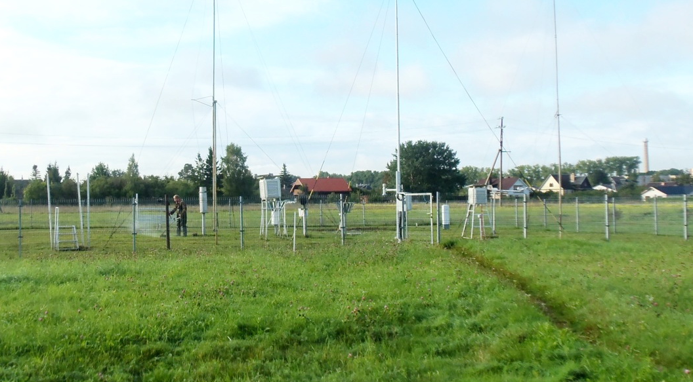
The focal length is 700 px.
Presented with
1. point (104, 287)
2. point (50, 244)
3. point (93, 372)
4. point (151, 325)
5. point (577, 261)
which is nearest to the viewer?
point (93, 372)

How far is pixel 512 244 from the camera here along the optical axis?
21903 millimetres

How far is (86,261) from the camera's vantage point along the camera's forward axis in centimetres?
1700

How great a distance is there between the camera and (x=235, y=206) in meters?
55.4

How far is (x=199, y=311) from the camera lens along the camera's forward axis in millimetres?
10393

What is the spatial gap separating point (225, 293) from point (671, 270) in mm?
9290

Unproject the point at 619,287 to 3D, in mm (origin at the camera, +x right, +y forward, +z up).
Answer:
(4812, 12808, -1702)

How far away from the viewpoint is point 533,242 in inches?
882

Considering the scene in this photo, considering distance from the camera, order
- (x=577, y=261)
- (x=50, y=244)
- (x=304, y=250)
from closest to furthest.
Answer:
(x=577, y=261), (x=304, y=250), (x=50, y=244)

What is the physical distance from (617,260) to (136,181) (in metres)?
46.1

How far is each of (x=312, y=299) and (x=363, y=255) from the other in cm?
664

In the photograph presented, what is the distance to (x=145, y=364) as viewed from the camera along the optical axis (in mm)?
8415

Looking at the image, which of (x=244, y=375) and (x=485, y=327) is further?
(x=485, y=327)

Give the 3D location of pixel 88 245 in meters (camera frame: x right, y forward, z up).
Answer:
(-8.90, 23.66, -1.89)

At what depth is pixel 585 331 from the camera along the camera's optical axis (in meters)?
10.3

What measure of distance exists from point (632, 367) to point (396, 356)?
2832mm

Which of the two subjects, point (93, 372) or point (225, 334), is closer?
point (93, 372)

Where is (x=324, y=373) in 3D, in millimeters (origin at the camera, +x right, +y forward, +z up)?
(-276, 8571, -2213)

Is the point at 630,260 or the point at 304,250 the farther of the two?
the point at 304,250

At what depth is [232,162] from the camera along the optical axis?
239 feet

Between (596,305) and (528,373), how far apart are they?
347 cm

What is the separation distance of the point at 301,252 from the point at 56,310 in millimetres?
9975

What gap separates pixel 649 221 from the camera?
37.5 meters
